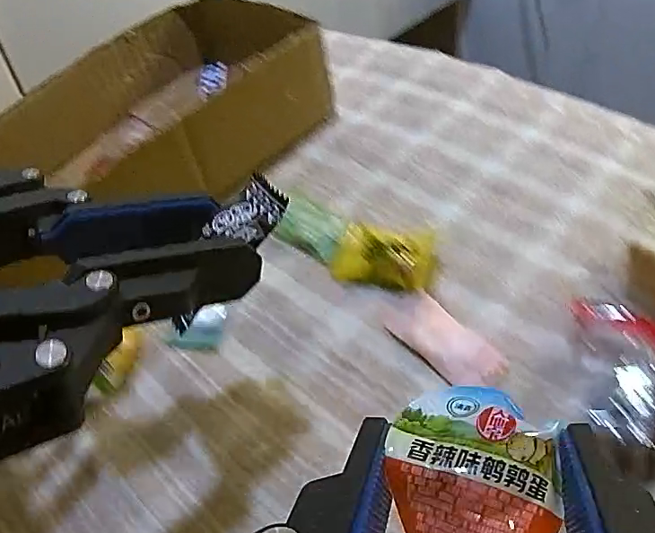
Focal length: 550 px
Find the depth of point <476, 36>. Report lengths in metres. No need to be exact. 0.80 m
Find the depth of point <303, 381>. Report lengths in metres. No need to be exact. 0.22 m
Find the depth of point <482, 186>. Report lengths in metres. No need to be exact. 0.27 m
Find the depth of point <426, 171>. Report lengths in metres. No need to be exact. 0.28 m
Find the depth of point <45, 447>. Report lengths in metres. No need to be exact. 0.22 m
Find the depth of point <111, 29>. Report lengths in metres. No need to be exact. 0.41 m
